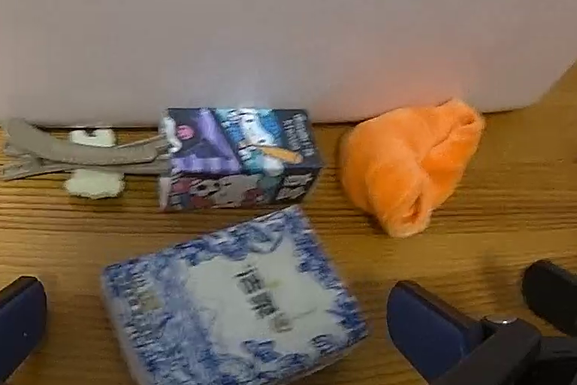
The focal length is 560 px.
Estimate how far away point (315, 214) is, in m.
0.193
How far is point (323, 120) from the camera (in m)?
0.199
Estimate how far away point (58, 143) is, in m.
0.174
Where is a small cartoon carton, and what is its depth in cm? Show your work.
Location: (232, 157)
Opposite edges: (170, 159), (318, 153)
Apparent span = √((318 - 170)² + (159 - 153)²) = 148 px
True span ≈ 4.8 cm
Distance = focal length × true span / apparent span = 560 × 4.8 / 148 = 18.2 cm
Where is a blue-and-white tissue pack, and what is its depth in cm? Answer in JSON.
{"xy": [232, 313], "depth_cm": 14.3}
